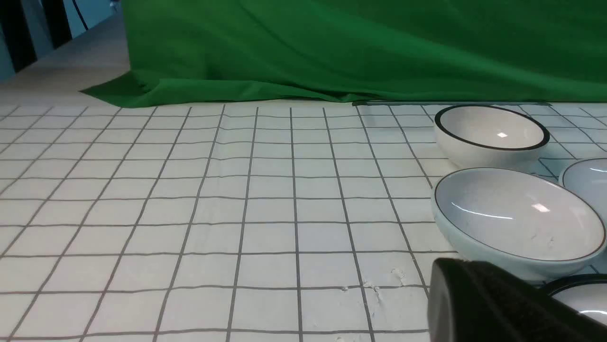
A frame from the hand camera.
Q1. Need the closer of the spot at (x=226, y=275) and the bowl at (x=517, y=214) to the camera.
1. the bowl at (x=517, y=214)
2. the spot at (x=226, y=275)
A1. 2. the spot at (x=226, y=275)

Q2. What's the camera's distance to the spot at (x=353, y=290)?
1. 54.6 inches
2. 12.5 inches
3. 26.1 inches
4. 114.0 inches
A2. 2. 12.5 inches

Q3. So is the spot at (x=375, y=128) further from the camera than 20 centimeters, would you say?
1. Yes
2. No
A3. 1. Yes

